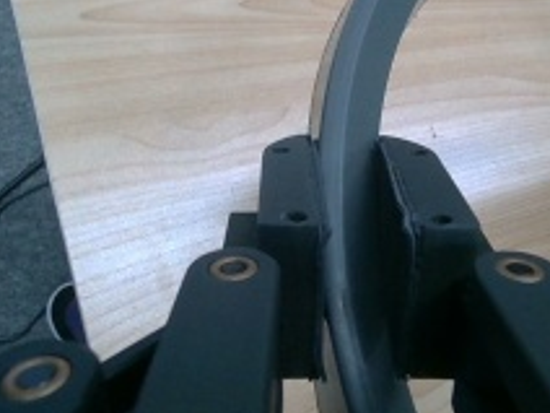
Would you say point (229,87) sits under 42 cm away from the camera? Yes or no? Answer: yes
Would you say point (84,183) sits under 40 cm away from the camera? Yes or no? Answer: yes
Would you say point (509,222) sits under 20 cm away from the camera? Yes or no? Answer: no
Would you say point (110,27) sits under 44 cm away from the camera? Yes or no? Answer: yes
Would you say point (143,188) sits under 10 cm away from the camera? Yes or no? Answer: no
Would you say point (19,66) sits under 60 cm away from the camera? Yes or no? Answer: no
